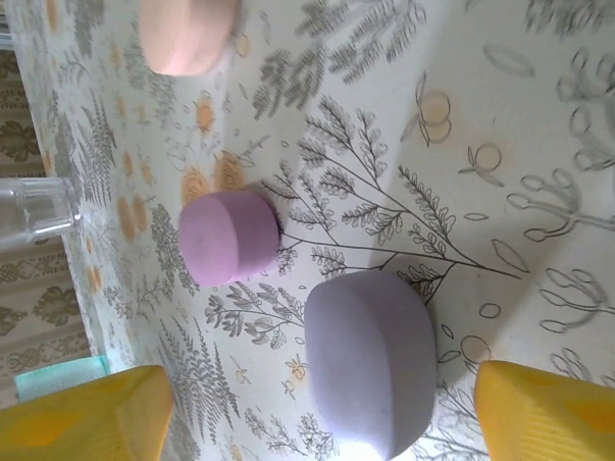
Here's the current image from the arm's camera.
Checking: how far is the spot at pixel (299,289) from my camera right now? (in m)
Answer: around 0.173 m
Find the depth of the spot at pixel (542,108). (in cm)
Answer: around 8.8 cm
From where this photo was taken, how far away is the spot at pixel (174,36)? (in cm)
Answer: around 16.4 cm
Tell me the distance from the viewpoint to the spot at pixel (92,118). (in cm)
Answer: around 36.6 cm
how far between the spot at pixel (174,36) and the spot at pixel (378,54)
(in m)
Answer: around 0.092 m
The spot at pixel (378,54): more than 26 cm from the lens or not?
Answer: no
